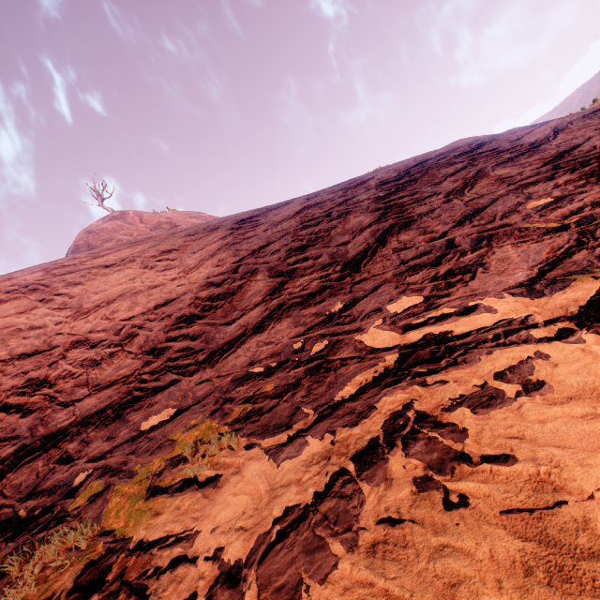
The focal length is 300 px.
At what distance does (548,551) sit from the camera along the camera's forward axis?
3.74 feet

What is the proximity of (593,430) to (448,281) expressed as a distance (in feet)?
9.08

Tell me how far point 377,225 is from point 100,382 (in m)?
6.39

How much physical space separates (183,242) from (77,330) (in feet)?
14.8

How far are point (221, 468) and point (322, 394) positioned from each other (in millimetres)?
1113

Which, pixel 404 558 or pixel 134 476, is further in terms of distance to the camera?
pixel 134 476

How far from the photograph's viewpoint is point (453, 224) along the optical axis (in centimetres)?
546

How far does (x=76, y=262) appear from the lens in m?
11.4

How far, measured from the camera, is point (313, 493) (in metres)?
1.85

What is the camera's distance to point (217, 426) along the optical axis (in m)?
3.31

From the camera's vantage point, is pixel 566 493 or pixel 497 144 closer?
pixel 566 493

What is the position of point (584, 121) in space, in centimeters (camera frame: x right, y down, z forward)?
(711, -446, 749)

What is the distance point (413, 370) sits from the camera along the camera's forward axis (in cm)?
269

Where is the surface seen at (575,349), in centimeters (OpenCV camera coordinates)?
(191, 34, 208)

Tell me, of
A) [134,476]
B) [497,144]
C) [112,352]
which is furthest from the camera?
[497,144]

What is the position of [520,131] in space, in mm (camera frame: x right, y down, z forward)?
(6560, -5000, 8914)

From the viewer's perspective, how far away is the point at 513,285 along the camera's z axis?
3.35 metres

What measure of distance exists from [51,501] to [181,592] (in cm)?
286

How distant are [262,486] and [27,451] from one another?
14.4 feet

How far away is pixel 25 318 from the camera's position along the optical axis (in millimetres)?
8148

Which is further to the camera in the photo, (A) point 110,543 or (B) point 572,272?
(B) point 572,272

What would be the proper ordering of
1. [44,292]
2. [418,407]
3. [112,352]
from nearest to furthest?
[418,407]
[112,352]
[44,292]

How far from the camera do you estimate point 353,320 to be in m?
4.23
